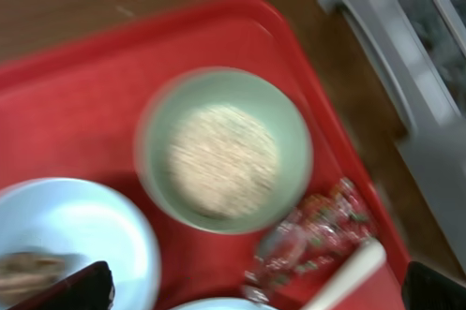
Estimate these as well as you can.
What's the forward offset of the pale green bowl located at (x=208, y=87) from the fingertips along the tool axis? roughly 7 in
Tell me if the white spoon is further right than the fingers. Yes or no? yes
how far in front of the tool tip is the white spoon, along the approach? roughly 5 in
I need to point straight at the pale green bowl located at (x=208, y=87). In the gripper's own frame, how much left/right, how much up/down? 2 in to the left; 1 in up
